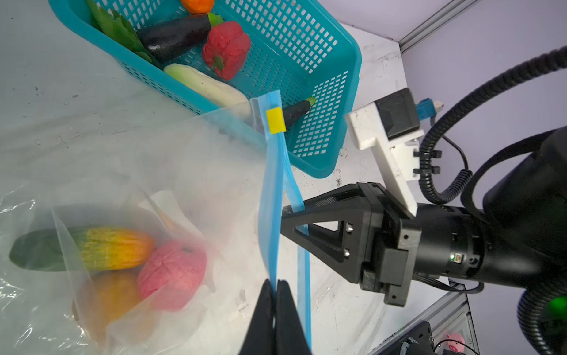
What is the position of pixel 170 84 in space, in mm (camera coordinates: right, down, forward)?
(-120, -92, 214)

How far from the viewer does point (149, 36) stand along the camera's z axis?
270 mm

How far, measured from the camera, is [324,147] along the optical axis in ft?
1.084

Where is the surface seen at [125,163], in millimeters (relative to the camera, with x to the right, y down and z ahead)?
(-212, -18, 269)

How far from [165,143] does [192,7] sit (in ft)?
0.664

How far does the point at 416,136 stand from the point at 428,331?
0.582m

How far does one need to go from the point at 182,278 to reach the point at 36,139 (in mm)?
228

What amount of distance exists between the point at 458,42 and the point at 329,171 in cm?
59.0

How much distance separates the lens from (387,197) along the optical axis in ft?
0.587

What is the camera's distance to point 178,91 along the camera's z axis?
0.218 m

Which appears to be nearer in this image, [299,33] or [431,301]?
[299,33]

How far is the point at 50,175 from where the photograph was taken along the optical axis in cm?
23.2

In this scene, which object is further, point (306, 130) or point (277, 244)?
point (306, 130)

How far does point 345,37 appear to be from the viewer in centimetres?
36.5

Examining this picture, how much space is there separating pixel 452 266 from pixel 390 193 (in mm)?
66

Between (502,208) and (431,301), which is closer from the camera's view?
(502,208)

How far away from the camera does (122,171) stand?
266mm

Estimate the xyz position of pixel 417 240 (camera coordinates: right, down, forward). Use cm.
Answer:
(9.0, 3.9, 14.3)

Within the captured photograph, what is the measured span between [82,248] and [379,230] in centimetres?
29.3

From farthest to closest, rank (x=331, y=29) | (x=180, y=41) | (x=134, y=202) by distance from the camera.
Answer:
1. (x=331, y=29)
2. (x=180, y=41)
3. (x=134, y=202)

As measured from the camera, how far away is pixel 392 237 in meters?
0.154

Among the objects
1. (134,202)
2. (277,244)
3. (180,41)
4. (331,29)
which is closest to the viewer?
(277,244)

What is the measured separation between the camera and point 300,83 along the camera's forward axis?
43.3 cm
